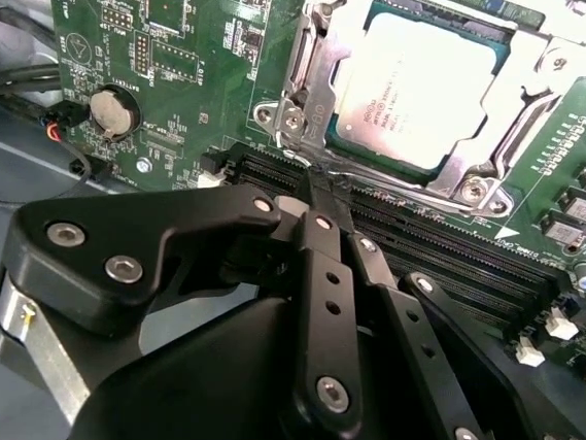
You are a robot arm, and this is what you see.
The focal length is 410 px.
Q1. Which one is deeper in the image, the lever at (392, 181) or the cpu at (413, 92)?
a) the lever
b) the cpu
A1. a)

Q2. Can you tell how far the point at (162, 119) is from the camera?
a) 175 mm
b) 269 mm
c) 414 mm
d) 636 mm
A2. a)

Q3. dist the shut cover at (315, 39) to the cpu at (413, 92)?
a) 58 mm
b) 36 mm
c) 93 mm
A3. b)

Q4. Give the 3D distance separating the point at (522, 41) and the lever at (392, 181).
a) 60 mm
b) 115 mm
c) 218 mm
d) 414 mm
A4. a)

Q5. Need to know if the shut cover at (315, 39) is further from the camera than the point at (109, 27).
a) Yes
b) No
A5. b)

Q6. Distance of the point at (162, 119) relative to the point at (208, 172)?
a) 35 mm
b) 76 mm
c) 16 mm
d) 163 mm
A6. a)

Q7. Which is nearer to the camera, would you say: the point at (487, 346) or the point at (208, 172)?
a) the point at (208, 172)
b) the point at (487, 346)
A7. b)

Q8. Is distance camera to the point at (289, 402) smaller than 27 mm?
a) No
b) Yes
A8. a)

